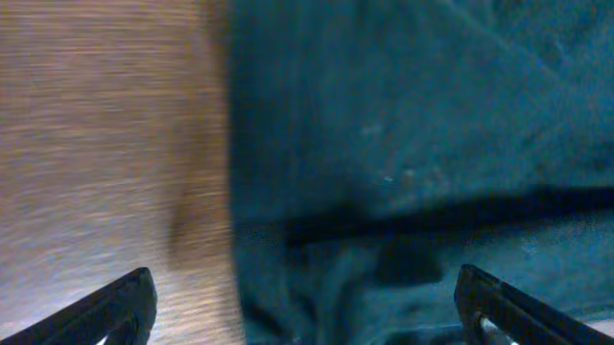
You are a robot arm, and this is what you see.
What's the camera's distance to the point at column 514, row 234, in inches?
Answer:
~5.3 inches
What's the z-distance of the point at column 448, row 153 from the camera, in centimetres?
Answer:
~12.5 centimetres
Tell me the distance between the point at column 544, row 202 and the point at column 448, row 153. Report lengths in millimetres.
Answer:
~53 millimetres
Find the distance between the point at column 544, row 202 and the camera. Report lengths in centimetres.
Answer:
~13.6 centimetres
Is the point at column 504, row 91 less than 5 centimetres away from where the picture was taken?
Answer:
No
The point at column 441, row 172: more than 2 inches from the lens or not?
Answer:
Yes
